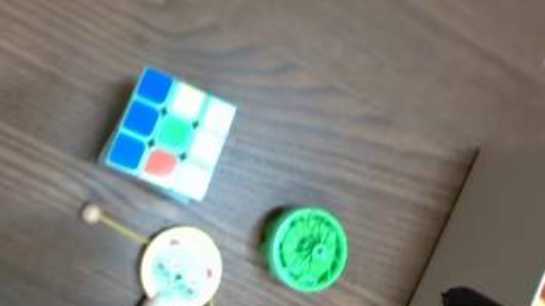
Someone named the side of the coloured puzzle cube @ [170, 133] that the green round disc is on and got it wrong. Which side did they name, left or right? Left
If the arms must not cross, with one working from the image's left and the other from its right, which object goes to the left arm, the green round disc or the coloured puzzle cube @ [170, 133]? The coloured puzzle cube
A curtain is lowered over the photo from its top edge. Which of the coloured puzzle cube @ [170, 133] or the green round disc gets covered first? The coloured puzzle cube
If the picture were flipped upside down, would the coloured puzzle cube @ [170, 133] be below the green round disc? Yes
